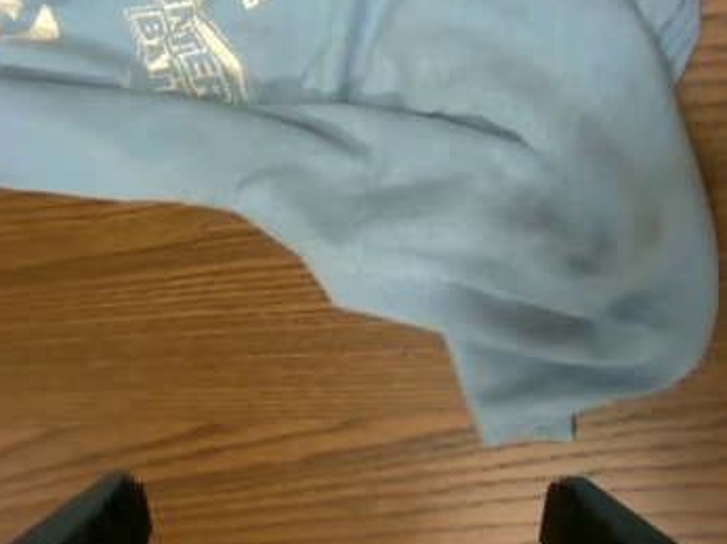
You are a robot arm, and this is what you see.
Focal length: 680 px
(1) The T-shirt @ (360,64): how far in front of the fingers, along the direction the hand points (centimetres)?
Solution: Approximately 19.7 centimetres.
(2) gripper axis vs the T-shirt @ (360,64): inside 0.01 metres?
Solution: No
